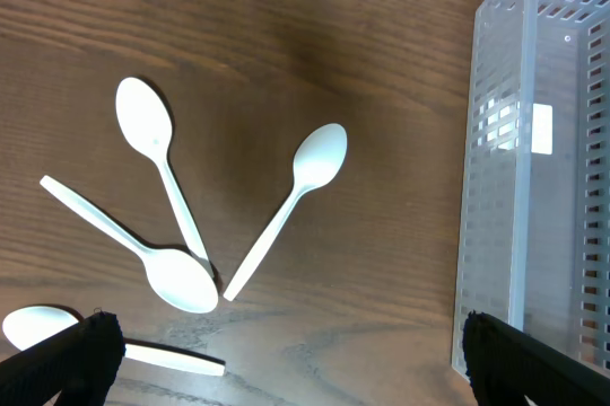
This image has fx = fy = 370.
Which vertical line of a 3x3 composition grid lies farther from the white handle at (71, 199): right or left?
Right
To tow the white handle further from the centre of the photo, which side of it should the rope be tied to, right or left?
Left
